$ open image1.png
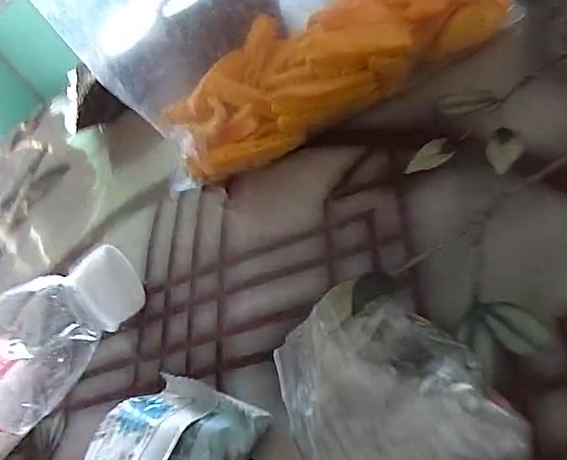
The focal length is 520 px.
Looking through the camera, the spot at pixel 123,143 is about 324 mm away.
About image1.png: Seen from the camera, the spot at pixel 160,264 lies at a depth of 235 mm.
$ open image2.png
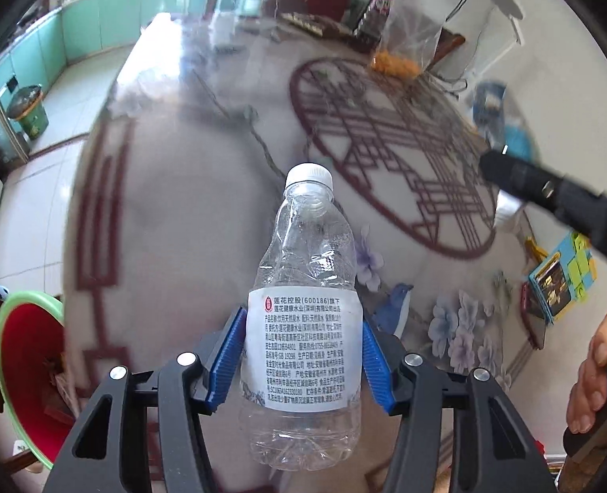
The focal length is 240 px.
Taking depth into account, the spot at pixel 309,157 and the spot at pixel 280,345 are 193 mm apart.
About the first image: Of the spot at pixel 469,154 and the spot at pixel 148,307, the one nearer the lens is the spot at pixel 469,154.
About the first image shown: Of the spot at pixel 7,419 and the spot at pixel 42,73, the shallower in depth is the spot at pixel 7,419.
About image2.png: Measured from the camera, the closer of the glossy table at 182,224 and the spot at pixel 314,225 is the spot at pixel 314,225.
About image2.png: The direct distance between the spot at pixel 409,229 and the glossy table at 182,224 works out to 220 mm.
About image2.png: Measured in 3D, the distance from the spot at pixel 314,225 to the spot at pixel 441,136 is 411 mm.
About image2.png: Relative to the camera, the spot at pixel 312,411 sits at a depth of 80 mm.
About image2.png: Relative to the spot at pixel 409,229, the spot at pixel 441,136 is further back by 132 mm.
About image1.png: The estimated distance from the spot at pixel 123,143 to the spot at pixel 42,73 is 2647 mm.
